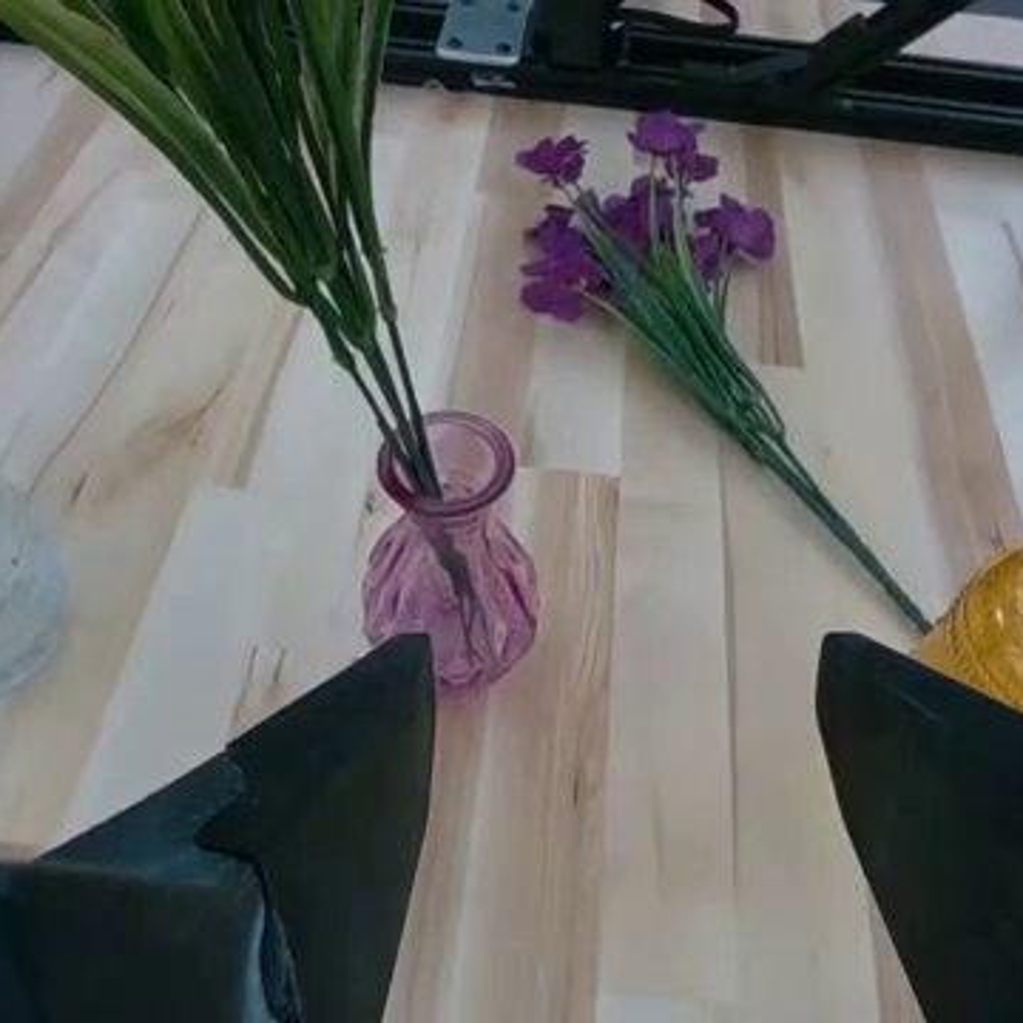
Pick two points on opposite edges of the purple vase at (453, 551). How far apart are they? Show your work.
Physical size ≈ 5.0 cm
Edge pixels: (373, 551), (527, 551)
Size in the image = 527 - 373 = 154 px
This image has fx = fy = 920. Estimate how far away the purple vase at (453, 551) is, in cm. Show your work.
Distance from the camera = focal length · physical size / size in the image = 920 · 5.0 / 154 = 29.9 cm
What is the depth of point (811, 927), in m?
0.295
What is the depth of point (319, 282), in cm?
20.4
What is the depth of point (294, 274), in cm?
20.1
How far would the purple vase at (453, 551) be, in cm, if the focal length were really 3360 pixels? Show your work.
Distance from the camera = focal length · physical size / size in the image = 3360 · 5.0 / 154 = 109.1 cm
